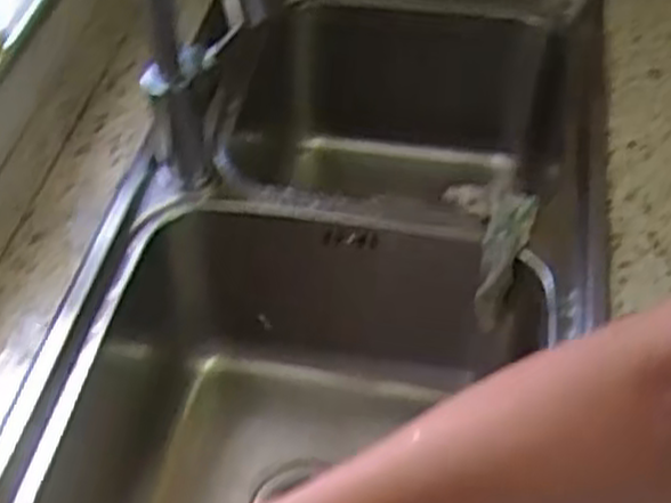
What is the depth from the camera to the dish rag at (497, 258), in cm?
74.3
